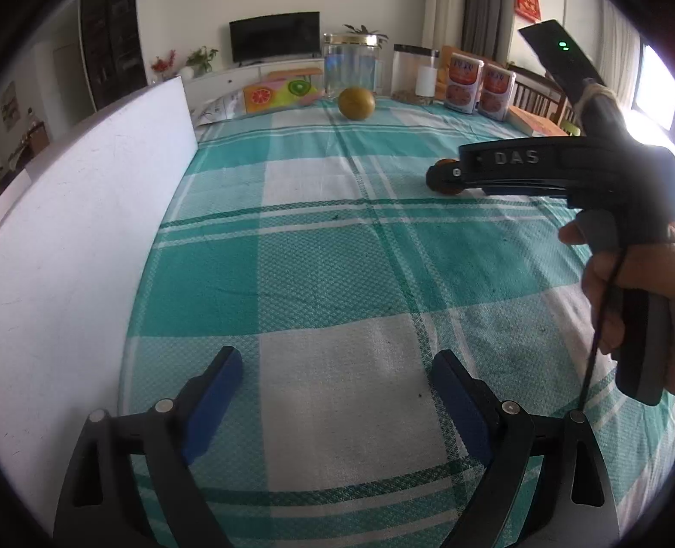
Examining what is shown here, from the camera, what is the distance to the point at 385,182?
20.8 centimetres

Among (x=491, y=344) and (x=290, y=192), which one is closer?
(x=491, y=344)

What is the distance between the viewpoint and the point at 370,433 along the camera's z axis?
9.4cm

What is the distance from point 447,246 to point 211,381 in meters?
0.15

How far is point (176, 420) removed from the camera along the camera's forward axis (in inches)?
2.37

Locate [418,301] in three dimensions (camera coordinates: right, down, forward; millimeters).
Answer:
(42, 14, 135)

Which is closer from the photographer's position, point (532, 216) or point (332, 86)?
point (532, 216)

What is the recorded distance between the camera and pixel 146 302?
129 millimetres

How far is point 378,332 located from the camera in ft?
0.41

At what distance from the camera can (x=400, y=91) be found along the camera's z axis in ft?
1.27

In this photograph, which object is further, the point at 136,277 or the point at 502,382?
the point at 136,277

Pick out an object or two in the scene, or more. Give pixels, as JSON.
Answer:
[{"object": "white board", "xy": [80, 236]}]

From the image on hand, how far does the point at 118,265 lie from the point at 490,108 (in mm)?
609

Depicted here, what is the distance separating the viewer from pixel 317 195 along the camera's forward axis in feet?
0.63

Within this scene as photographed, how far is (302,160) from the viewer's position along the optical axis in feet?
0.75

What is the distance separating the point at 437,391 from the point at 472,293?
0.06 metres

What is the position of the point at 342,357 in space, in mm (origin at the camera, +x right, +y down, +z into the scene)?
(2, 37, 116)
